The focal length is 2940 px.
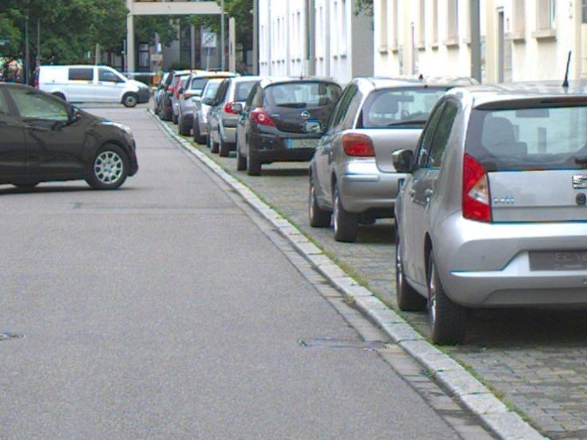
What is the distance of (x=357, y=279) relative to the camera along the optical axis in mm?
22066

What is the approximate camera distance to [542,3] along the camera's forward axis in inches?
1697

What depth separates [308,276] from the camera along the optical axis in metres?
22.5

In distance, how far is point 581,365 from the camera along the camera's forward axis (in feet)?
51.3

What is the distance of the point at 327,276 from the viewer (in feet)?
74.0

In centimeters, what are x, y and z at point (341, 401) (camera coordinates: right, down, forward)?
(23, 86, 1400)

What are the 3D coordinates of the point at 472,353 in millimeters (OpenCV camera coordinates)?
(966, 720, 16036)

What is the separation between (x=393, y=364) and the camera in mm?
15857

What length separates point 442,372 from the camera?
15.5 metres

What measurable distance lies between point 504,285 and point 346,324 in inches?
81.9

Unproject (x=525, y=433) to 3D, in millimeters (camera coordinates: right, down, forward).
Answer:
(1010, 923, 12916)

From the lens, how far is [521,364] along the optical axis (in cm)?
1569

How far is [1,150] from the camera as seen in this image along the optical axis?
3639 centimetres
